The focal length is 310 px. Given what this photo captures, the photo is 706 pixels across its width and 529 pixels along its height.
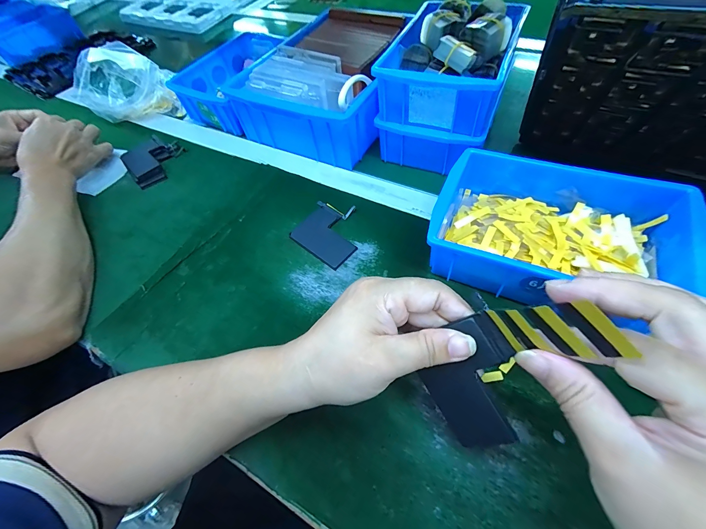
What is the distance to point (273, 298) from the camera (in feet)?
1.04

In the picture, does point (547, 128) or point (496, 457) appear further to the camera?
point (547, 128)

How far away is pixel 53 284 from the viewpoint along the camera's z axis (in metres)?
0.30

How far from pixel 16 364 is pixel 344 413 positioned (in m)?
0.30

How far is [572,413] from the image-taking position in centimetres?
12.9

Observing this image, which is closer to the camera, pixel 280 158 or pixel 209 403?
pixel 209 403

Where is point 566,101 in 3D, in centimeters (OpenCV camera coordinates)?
(21.5, -16.4, 30.8)

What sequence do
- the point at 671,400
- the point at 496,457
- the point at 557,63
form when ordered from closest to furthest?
1. the point at 671,400
2. the point at 496,457
3. the point at 557,63

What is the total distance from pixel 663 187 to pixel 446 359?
10.66 inches

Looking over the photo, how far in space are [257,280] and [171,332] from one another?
9.7 cm

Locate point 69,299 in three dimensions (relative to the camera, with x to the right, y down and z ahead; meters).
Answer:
(-0.285, 0.035, 0.308)

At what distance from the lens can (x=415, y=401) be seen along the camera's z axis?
9.91 inches

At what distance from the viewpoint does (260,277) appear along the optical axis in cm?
33.4

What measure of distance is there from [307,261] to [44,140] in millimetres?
390

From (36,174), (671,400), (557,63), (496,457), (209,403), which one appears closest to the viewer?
(671,400)

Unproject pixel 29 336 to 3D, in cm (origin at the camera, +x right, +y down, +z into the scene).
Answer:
(-28.4, 6.3, 26.9)

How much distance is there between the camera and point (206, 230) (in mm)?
378

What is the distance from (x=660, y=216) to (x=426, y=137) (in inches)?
9.33

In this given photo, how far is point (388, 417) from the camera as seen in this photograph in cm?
24.7

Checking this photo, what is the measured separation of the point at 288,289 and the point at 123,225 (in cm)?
25.3

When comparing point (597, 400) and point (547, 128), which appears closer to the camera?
point (597, 400)

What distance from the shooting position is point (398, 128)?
1.217ft

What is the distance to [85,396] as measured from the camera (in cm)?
22.5
